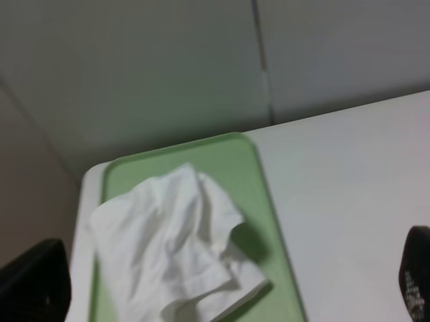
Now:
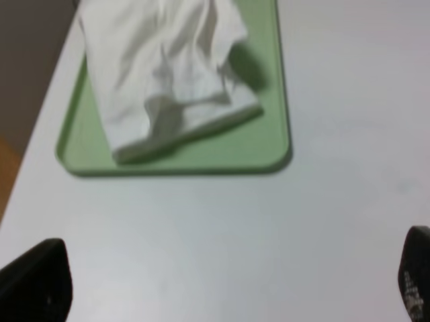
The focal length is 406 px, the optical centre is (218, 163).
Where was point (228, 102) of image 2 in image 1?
[238, 286]
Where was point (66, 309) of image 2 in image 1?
on the gripper
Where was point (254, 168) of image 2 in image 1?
out of view
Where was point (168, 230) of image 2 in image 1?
out of view
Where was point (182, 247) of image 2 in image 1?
out of view
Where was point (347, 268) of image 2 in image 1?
out of view
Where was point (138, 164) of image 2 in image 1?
out of view
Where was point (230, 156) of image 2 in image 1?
out of view
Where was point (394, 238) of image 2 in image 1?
out of view
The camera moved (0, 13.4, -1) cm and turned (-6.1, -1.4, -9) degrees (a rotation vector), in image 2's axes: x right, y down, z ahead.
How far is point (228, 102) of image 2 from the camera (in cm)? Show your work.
Same point in image 1: (238, 286)
Lens distortion: small
Corrected for the turn = (238, 286) rotated by (6.1, 1.4, 9) degrees = (232, 243)
Shift in y = 243 - 102 = 141 px
Pixels from centre = 243 - 163 = 80 px
Depth = (focal length * move down - pixels from centre * move ahead) / shift = (406 * 13.4 - 80 * (-1)) / 141 = (5440.4 - (-80)) / 141 = 5520.4 / 141 = 39.2 cm
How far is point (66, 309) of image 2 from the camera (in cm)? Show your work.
Same point in image 1: it moves with the camera, so can't triangulate
Depth ~ 12.2 cm
